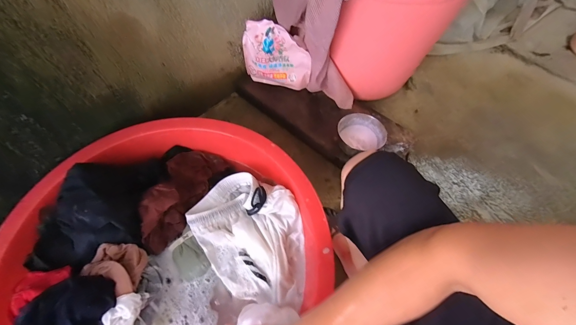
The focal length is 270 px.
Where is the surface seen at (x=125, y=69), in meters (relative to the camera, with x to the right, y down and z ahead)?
(-0.382, -0.218, 0.631)

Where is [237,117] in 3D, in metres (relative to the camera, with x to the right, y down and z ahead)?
(-0.174, -0.154, 0.931)

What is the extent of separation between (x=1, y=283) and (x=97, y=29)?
52.4 cm

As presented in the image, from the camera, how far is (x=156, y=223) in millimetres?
610

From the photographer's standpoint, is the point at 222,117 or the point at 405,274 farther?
the point at 222,117

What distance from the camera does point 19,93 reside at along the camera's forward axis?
509mm

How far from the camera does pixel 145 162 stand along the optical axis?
0.685 m

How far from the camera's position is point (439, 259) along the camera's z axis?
272 millimetres

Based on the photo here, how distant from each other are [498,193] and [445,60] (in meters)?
0.550

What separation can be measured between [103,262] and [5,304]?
0.547 ft

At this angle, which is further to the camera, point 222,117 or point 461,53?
point 461,53

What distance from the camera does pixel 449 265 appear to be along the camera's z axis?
0.266m

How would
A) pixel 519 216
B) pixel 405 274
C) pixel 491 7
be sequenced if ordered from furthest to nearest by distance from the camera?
1. pixel 491 7
2. pixel 519 216
3. pixel 405 274

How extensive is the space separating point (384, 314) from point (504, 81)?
1130 mm

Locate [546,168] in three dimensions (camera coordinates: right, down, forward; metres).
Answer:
(0.819, 0.020, 0.852)

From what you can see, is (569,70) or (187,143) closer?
(187,143)

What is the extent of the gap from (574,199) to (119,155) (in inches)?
50.84

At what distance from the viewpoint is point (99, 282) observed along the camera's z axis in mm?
522

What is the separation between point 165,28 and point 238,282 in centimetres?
61.2

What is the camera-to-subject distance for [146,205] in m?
0.625

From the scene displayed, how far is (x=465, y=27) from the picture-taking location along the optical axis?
1029 mm

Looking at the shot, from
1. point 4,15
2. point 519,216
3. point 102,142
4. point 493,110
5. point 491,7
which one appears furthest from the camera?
point 491,7

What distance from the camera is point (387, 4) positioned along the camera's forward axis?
629mm
